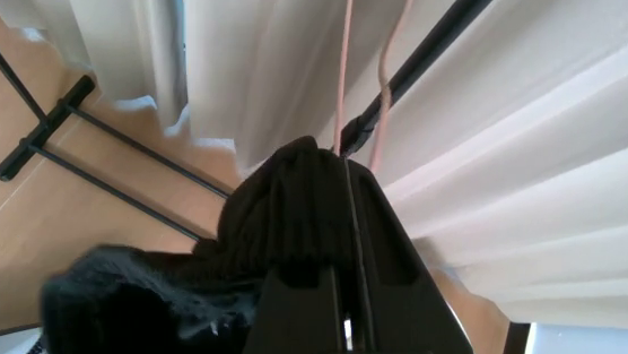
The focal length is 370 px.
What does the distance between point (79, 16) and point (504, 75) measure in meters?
0.925

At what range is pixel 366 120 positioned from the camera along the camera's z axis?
0.415m

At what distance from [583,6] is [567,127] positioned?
21.1 centimetres

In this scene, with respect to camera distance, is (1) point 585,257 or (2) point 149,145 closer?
(1) point 585,257

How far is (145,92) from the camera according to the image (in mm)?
1195

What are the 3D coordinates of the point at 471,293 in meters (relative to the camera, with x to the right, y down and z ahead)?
(0.586, 0.434, 1.362)

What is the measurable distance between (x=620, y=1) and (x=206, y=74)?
766 mm

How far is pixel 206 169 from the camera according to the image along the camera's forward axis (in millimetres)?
1240

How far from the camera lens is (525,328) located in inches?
50.56

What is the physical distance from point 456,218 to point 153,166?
0.932 m

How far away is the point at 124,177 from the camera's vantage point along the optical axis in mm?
1151

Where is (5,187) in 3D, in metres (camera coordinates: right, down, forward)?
(-0.905, 0.030, 1.044)

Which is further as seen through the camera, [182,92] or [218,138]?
[218,138]

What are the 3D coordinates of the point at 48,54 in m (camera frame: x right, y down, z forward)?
(-0.894, -0.410, 1.216)

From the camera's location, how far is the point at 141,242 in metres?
1.098

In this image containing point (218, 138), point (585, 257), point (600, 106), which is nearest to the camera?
point (600, 106)

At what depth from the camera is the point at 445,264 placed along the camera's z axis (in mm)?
1268

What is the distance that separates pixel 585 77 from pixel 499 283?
2.930 feet

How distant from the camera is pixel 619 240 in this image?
736 millimetres

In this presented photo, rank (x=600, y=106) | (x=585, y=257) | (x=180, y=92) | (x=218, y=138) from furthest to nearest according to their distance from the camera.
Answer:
(x=218, y=138)
(x=180, y=92)
(x=585, y=257)
(x=600, y=106)

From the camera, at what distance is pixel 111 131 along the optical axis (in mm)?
1177

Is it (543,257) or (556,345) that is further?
(556,345)

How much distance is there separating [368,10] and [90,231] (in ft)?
3.257
